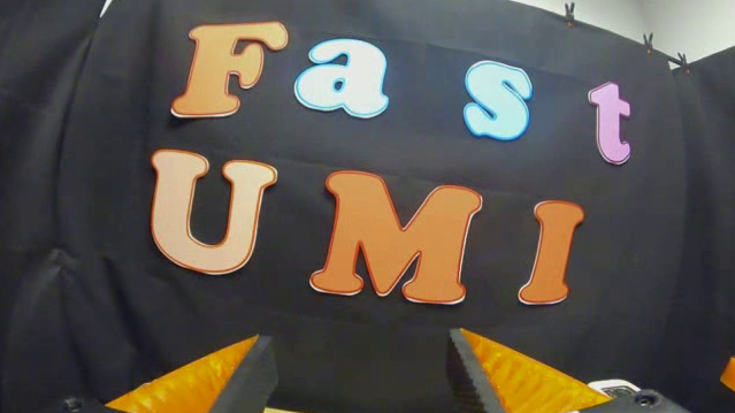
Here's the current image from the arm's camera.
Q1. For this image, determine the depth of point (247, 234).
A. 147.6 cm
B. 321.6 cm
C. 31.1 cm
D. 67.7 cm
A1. D

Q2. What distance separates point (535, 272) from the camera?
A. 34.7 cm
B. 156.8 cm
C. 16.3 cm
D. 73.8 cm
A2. D

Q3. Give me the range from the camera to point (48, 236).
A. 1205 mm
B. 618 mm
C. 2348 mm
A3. B

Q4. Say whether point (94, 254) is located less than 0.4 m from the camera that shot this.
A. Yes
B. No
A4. B

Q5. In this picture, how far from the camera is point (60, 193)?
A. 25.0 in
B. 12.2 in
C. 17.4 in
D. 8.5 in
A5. A

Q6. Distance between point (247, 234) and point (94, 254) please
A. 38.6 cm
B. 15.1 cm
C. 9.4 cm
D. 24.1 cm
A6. A

